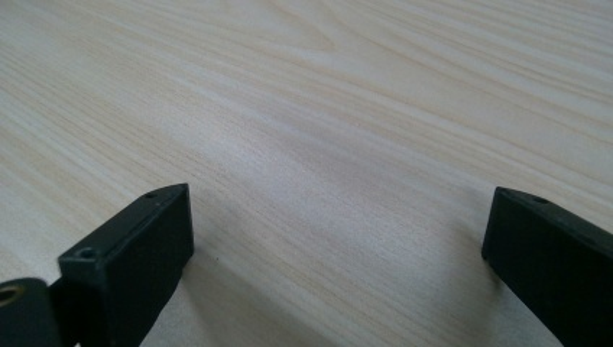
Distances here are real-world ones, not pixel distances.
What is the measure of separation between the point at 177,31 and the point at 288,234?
0.367 ft

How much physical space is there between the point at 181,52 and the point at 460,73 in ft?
0.401

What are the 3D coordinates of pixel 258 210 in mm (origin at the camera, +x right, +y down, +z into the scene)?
(-16, 13, 106)

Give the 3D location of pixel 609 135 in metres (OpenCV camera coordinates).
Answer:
(0.115, -0.014, 0.118)

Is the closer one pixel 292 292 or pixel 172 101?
pixel 292 292

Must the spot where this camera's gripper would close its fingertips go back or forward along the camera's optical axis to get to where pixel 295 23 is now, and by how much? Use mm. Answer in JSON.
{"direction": "forward", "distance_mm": 36}

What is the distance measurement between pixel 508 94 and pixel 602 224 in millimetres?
57

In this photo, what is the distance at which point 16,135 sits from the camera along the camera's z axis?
0.395 ft

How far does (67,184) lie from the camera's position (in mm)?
111

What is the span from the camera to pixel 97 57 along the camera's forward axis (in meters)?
0.139

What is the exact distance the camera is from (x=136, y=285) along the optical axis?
0.060m

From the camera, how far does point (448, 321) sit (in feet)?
0.297

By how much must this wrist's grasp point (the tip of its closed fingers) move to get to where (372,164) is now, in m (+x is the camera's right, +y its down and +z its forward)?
(0.015, -0.010, 0.001)

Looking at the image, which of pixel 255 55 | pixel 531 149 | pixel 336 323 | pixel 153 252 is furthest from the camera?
pixel 255 55

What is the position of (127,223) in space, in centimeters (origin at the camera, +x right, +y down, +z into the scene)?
(-3.5, 1.0, 6.2)

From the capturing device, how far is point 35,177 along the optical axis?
11.2 cm

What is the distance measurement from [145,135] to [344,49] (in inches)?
3.58

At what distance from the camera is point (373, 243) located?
10.1 centimetres

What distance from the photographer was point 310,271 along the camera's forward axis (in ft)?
0.319

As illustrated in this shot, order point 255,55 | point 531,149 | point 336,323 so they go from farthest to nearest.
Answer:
1. point 255,55
2. point 531,149
3. point 336,323

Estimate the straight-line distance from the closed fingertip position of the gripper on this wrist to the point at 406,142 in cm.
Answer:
3.5

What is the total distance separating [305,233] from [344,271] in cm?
1.7

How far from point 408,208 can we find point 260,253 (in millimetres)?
51

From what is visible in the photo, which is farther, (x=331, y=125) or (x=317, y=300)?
(x=331, y=125)

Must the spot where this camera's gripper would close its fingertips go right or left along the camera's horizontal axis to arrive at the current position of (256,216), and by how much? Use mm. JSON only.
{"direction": "left", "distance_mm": 25}

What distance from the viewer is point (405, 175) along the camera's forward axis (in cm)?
11.1
